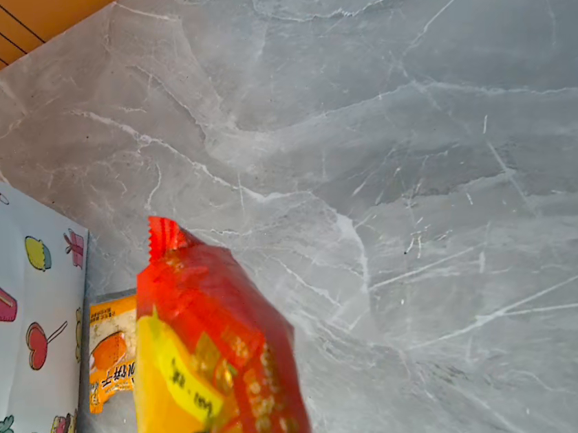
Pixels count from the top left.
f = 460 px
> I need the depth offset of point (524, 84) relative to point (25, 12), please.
-21.1 centimetres
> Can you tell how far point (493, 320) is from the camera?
28.1 centimetres
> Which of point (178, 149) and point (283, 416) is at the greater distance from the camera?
Point (178, 149)
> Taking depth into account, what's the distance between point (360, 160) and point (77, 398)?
27.5 centimetres
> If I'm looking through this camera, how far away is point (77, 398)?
34.8 centimetres
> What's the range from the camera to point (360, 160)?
33.9 centimetres
